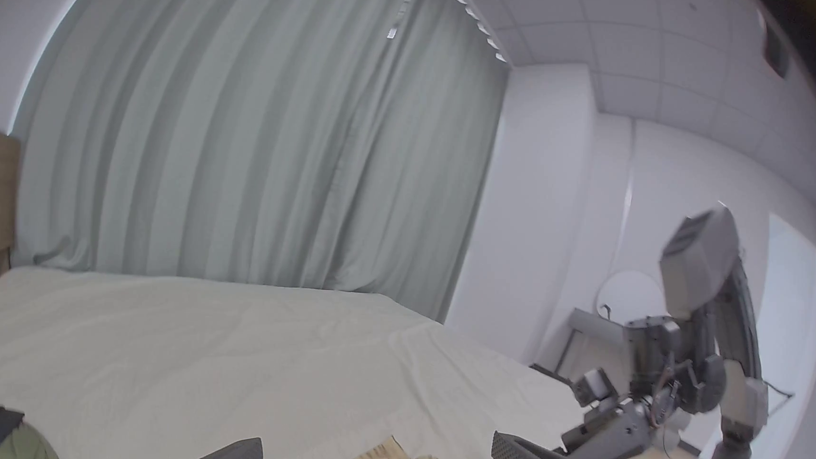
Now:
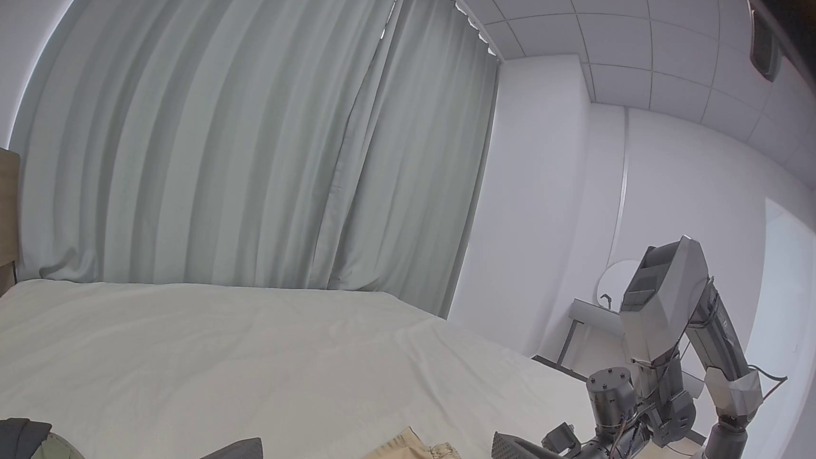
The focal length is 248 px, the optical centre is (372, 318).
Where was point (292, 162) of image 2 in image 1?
[291, 158]
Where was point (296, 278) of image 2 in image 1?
[292, 276]
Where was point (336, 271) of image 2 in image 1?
[333, 271]
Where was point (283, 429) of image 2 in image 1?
[258, 431]
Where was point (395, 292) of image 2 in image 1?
[392, 294]
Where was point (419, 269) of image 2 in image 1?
[418, 272]
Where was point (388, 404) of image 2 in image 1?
[373, 409]
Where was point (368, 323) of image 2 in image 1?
[361, 324]
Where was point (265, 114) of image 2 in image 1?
[266, 108]
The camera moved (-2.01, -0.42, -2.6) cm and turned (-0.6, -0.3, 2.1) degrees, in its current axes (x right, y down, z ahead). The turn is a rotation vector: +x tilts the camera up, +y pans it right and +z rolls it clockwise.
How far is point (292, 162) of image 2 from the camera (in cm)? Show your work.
In image 1: (291, 158)
Lens distortion: too large to triangulate
Estimated depth: about 101.3 cm
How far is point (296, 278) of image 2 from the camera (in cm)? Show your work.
In image 1: (292, 276)
Lens distortion: small
Without the rotation = (292, 276) rotated by (0.6, 0.3, -2.1) degrees = (292, 276)
Parallax in x = 292 - 296 = -4 px, too small to triangulate
Estimated depth: about 129.8 cm
